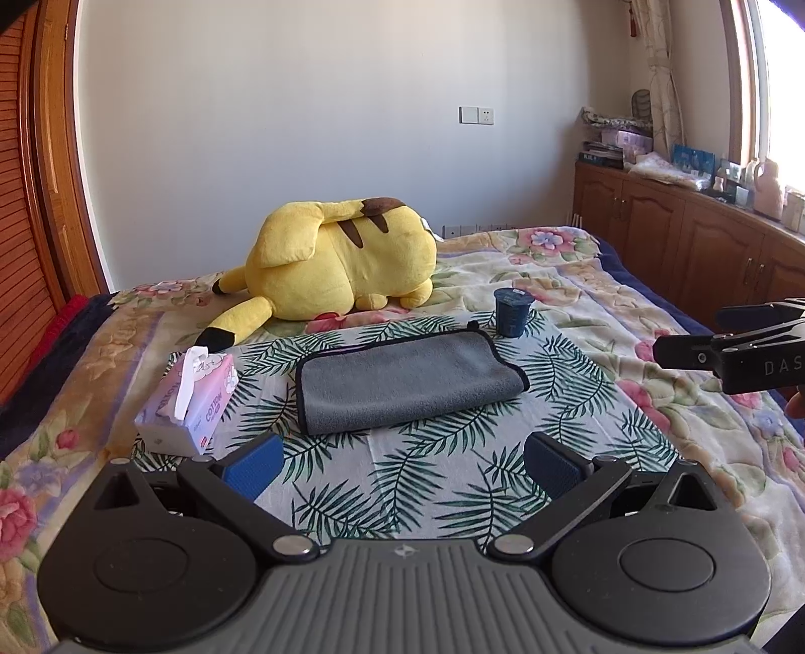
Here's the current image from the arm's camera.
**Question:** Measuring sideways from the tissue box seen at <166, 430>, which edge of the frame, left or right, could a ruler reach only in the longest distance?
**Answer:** Right.

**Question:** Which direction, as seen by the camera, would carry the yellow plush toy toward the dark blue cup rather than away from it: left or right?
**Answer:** Right.

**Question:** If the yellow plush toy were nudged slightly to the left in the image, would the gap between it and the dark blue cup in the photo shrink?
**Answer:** No.

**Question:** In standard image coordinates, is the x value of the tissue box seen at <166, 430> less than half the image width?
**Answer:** Yes.

